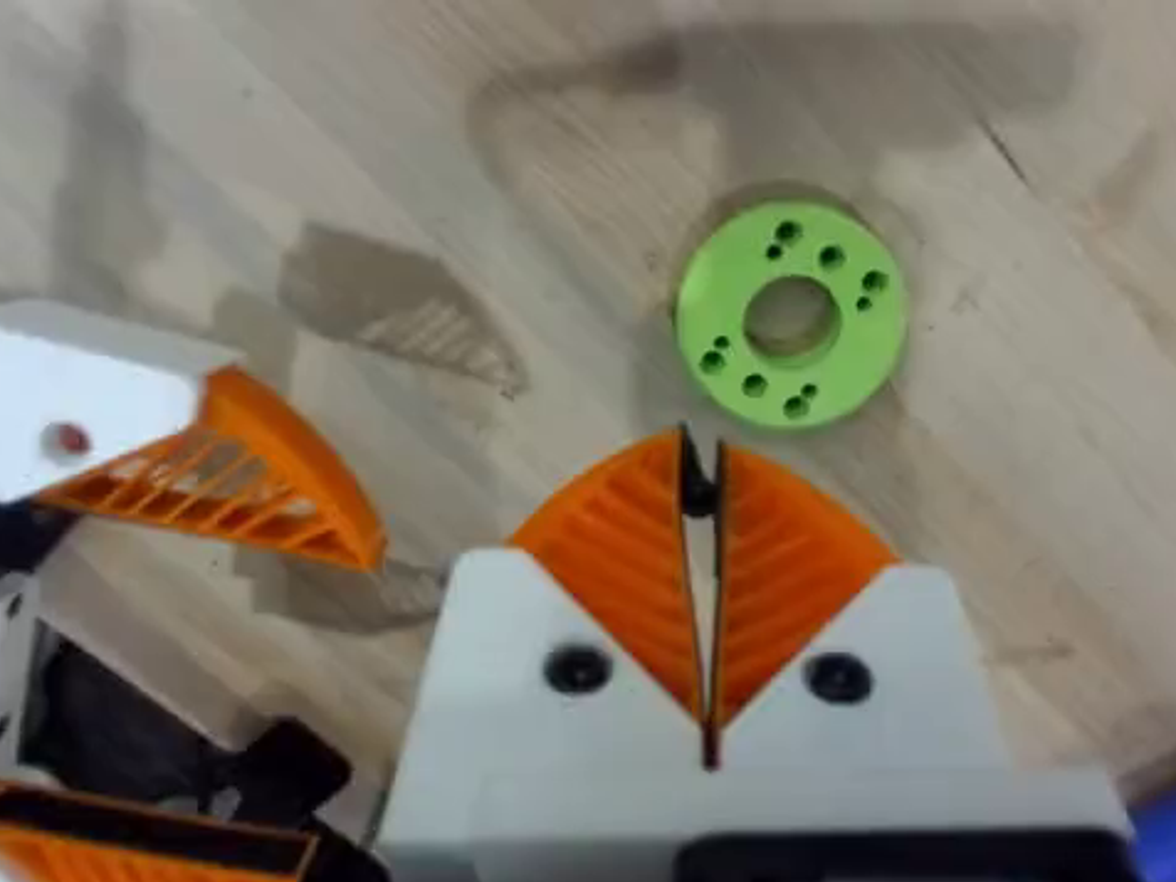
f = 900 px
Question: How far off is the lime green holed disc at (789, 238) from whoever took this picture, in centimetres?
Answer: 34.1 cm

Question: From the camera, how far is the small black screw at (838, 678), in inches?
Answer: 4.5 in

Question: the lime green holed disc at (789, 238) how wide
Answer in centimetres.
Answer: 8.7 cm

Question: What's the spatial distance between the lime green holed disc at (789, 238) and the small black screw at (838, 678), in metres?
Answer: 0.250 m

